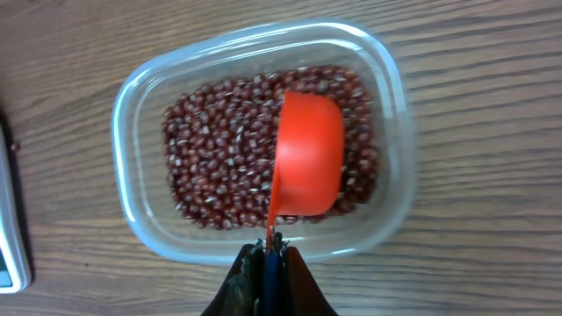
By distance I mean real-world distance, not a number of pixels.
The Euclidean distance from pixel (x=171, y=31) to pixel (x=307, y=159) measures 0.180 m.
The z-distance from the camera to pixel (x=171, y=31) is 0.231 m.
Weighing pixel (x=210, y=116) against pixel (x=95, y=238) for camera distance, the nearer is pixel (x=210, y=116).
